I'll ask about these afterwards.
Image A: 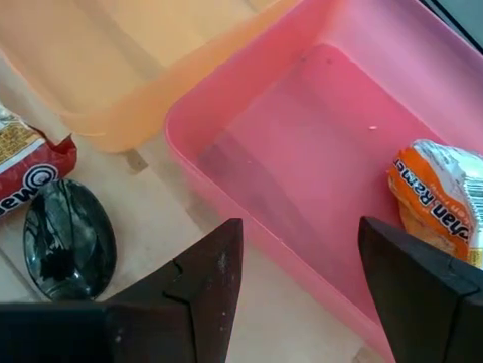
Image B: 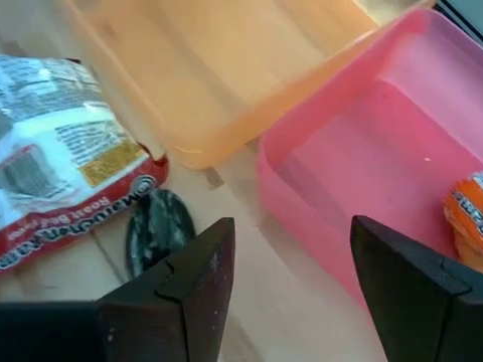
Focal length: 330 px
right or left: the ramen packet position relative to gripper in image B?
Left
